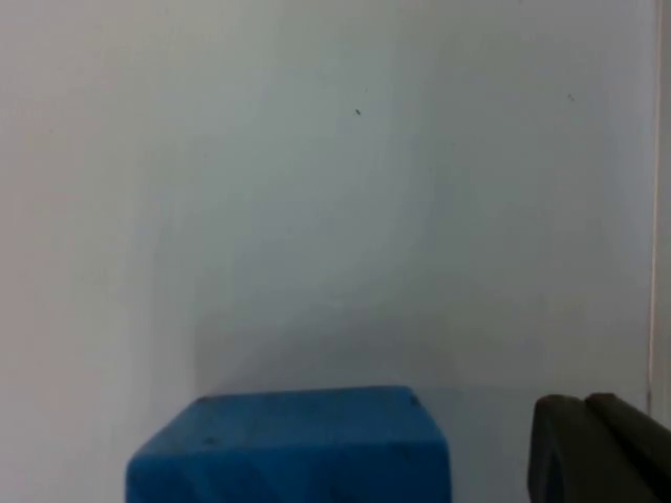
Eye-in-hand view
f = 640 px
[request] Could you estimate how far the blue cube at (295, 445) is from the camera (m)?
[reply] approximately 0.099 metres
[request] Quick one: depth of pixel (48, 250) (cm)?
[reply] approximately 15.3 centimetres
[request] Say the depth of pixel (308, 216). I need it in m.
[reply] approximately 0.153 metres
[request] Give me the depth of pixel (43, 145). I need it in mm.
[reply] approximately 154 millimetres
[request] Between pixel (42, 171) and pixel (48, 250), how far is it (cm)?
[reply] approximately 1.9 centimetres
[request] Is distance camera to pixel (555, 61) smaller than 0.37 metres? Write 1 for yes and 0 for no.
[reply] 1
